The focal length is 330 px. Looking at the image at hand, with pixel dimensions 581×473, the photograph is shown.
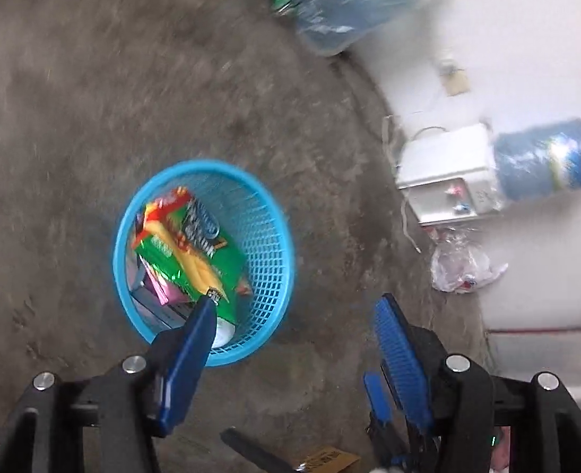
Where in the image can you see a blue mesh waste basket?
(275, 255)

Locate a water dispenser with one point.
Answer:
(450, 180)

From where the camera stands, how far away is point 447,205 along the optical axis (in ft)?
3.74

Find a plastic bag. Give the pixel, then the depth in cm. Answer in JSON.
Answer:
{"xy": [466, 265], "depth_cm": 134.4}

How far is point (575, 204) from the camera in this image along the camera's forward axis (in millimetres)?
994

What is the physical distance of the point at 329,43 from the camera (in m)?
0.88

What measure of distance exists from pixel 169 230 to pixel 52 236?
25.4 cm

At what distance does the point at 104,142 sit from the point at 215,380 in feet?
1.61

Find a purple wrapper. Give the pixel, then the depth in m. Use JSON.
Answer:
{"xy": [166, 289], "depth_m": 0.322}

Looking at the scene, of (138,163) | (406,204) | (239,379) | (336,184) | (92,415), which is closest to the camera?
(92,415)

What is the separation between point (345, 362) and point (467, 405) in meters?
0.87

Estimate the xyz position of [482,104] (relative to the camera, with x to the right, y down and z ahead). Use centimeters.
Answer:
(70.6, -47.7, 98.1)

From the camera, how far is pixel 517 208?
1.17m

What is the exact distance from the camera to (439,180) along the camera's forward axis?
1054mm

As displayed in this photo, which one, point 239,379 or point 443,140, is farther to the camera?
point 443,140

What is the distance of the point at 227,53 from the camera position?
674mm

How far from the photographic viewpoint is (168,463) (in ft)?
1.61

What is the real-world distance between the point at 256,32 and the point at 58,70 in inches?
20.64

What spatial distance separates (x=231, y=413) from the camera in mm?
605

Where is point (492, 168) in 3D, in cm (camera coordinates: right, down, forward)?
(67.7, -22.0, 92.6)

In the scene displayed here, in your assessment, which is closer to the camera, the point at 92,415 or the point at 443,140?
the point at 92,415
